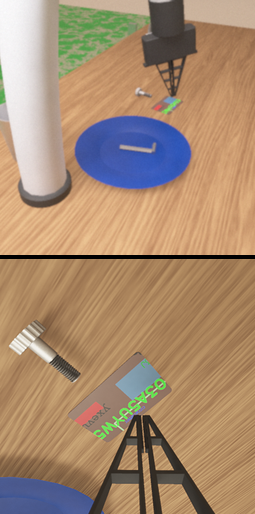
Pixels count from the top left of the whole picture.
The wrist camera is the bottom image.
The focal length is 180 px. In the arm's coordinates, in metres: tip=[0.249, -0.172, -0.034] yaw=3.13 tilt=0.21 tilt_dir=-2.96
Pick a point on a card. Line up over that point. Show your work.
Card: pixel (121, 398)
Where the gripper would land: (135, 401)
Gap right in the image ≈ -0.013 m
Gap up in the image ≈ 0.005 m
Image right, in the arm's axes = (cos(yaw), sin(yaw)) = (cos(3.13), sin(3.13)) = (-1.000, 0.012)
Image up, in the arm's axes = (-sin(yaw), cos(yaw)) = (-0.012, -1.000)
Move = gap right × image right + gap up × image up = -0.013 × (-1.000, 0.012) + 0.005 × (-0.012, -1.000) = (0.013, -0.005) m
Goal = tip + move = (0.249, -0.172) + (0.013, -0.005) = (0.262, -0.177) m
Distance to move = √(0.013² + (-0.005)²) = 0.014 m
Already lined up (within 0.02 m)? 0.014 < 0.02, so yes
